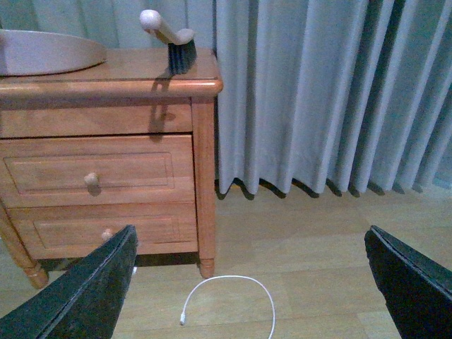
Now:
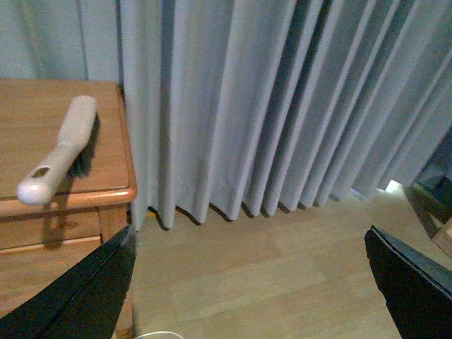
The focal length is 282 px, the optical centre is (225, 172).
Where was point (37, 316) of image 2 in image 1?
on the gripper
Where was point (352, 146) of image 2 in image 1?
out of view
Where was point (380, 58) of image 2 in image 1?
out of view
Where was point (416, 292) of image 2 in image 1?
on the gripper
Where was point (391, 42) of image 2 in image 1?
out of view
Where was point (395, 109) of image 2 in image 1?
out of view
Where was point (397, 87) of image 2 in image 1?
out of view
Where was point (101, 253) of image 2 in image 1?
on the gripper
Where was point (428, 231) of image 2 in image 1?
out of view
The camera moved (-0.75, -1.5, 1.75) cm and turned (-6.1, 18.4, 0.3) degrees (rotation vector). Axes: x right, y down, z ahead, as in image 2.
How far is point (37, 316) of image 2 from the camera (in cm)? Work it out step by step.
Same point in image 1: it moves with the camera, so can't triangulate
Estimated depth ≈ 6.1 cm
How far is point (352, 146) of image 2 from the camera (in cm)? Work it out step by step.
Same point in image 1: out of view, so can't triangulate
Estimated depth ≈ 110.4 cm
